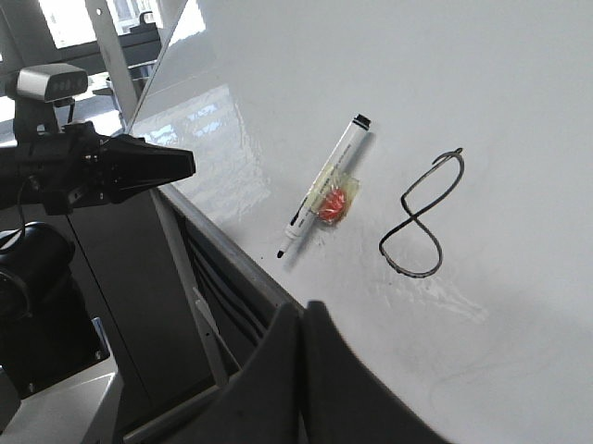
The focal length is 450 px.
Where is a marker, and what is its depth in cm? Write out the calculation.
Location: (357, 129)
Opposite edges: (279, 257), (365, 116)
Apparent size = √((365 − 279)² + (257 − 116)²) = 165 px
Actual size ≈ 14.8 cm
Distance from the camera = focal length × actual size ÷ apparent size = 450 × 14.8 ÷ 165 = 40.4 cm
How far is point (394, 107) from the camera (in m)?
0.373
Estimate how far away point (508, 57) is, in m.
0.301
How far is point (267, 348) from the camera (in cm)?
8.8
